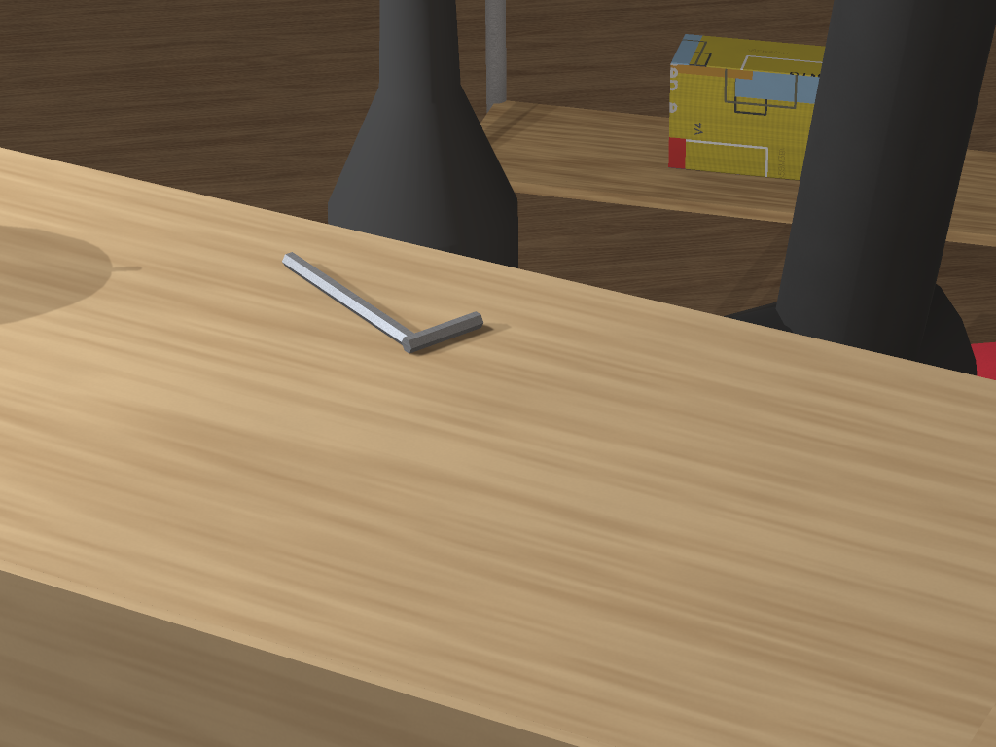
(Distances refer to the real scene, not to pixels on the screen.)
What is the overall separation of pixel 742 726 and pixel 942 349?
52.9cm

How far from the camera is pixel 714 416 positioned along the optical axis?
0.835 m

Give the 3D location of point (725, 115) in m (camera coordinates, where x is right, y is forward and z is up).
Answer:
(0.182, 2.383, 0.207)

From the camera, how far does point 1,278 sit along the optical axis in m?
0.912

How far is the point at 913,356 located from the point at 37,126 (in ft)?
8.522

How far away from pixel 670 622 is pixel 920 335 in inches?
18.80

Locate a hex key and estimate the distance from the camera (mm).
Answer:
(378, 316), 879 mm

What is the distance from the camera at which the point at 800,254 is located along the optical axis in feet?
3.866

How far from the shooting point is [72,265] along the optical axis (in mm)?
919

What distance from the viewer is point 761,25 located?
3.935 m

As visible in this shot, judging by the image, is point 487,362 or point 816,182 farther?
point 816,182

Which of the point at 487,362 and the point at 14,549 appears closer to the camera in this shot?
the point at 14,549

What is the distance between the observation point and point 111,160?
359.3 centimetres

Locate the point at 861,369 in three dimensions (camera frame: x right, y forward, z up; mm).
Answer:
(105, 858, 1)

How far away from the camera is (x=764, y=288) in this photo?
3289 mm

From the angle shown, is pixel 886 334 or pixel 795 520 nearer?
pixel 795 520

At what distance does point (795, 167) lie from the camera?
2391mm

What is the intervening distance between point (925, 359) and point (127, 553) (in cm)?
51.4
